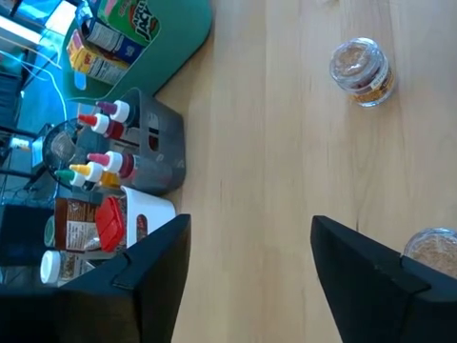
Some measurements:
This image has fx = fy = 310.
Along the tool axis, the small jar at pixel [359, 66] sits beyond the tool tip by 6.2 inches.
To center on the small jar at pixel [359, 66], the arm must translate right.
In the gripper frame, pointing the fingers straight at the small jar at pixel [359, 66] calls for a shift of 3.8 inches right and 2.1 inches up.
